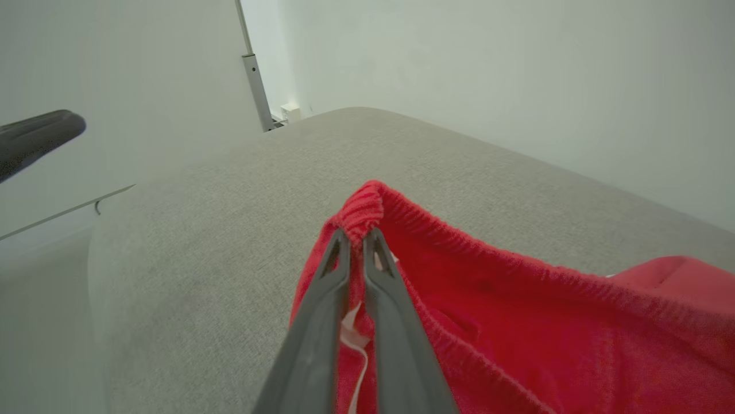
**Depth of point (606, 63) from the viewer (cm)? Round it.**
38 cm or so.

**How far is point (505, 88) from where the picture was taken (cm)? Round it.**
About 50 cm.

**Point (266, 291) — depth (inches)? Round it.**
Estimated at 8 in.

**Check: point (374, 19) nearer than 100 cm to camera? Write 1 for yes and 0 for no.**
1

